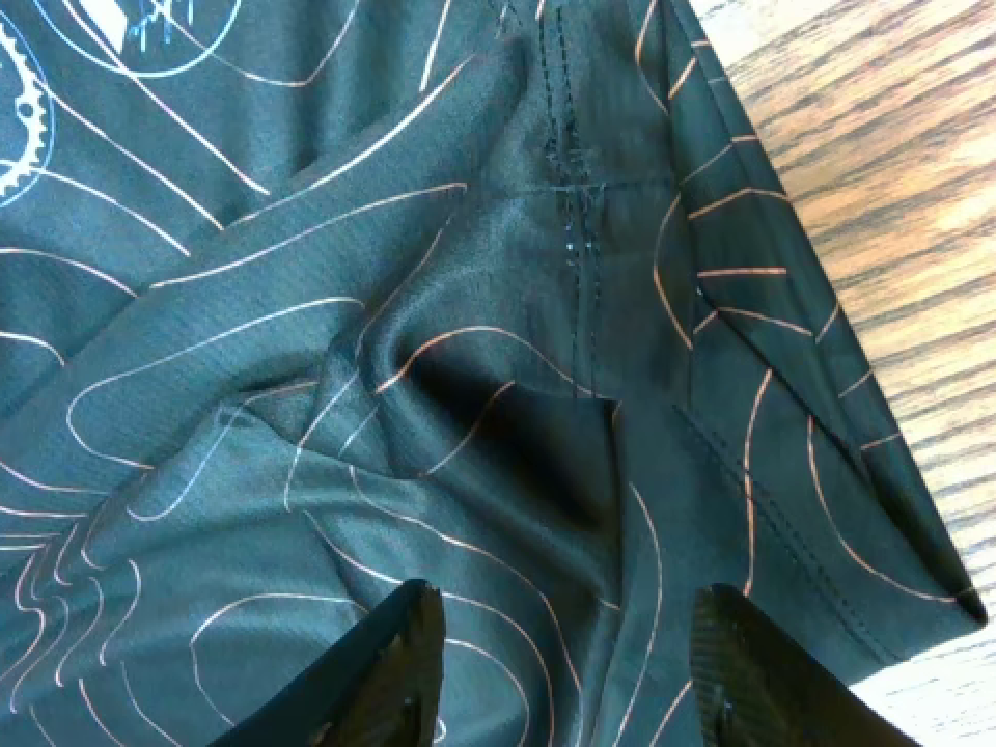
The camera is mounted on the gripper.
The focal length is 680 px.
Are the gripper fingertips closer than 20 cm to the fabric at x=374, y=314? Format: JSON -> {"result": true}
